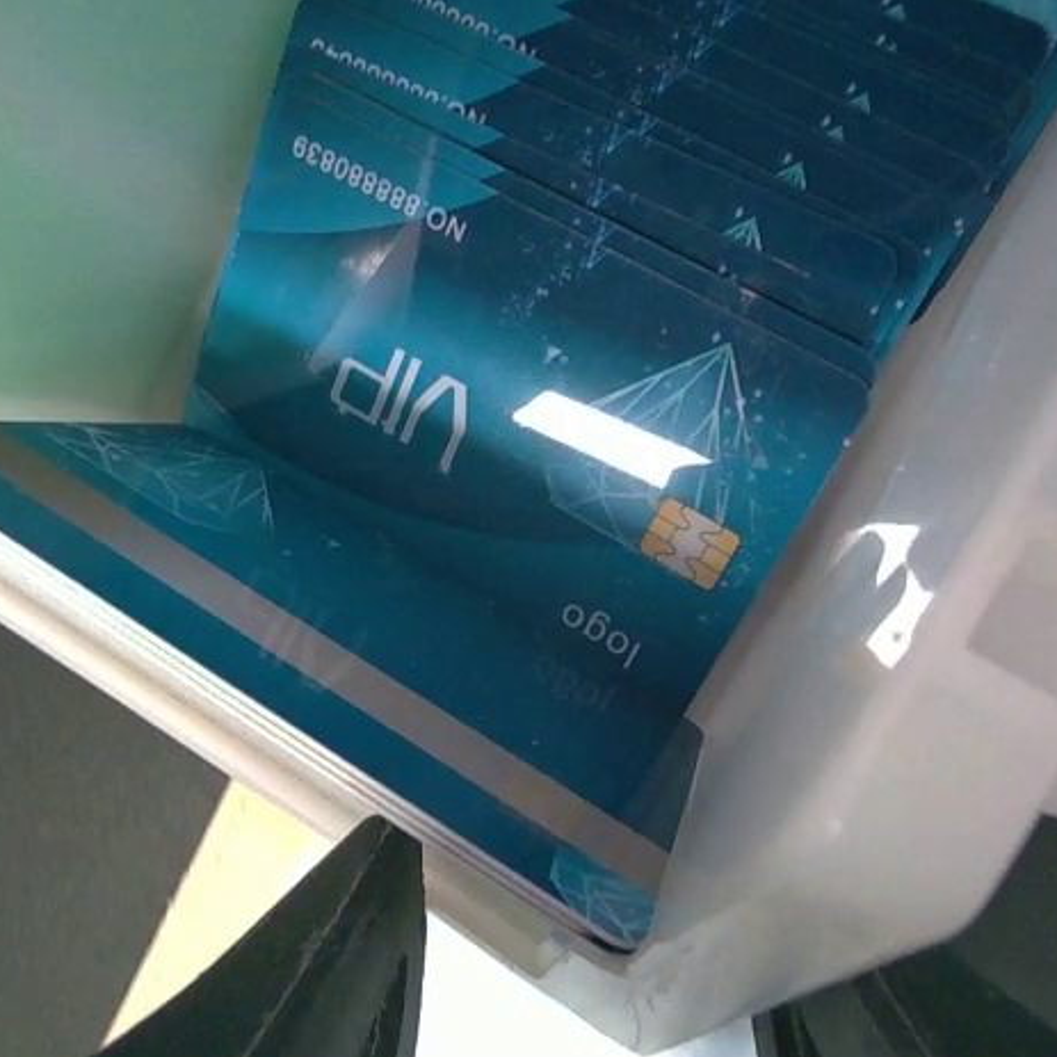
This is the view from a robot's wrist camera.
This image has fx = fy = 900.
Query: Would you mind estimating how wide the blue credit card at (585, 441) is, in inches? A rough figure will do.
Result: 2 inches
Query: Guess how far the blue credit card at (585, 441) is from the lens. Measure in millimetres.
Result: 112 millimetres
